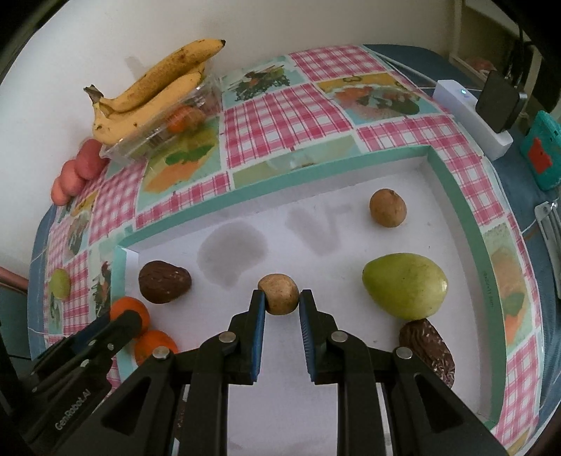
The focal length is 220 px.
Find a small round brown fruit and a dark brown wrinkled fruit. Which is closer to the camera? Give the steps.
Small round brown fruit: at (278, 293), depth: about 11.2 cm
Dark brown wrinkled fruit: at (164, 286), depth: about 14.1 cm
Depths: 11.2 < 14.1
Answer: small round brown fruit
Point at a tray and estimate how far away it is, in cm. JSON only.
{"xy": [281, 190], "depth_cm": 15.2}
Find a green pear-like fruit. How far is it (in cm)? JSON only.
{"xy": [405, 286], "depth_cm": 9.5}
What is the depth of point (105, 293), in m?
0.189
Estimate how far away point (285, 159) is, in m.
0.173
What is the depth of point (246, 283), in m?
0.150
